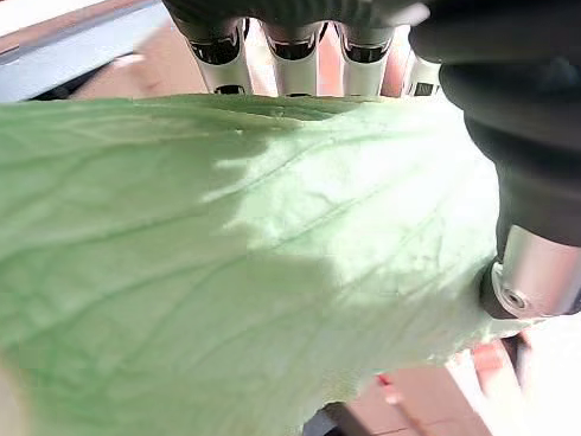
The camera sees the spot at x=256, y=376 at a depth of 9 centimetres.
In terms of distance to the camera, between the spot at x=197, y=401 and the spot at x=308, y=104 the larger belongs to the spot at x=308, y=104.
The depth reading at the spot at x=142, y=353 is 8 centimetres.
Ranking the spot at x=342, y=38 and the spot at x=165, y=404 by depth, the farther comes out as the spot at x=342, y=38.
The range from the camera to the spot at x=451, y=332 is 11 centimetres.
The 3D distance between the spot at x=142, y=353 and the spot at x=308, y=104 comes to 8 centimetres.
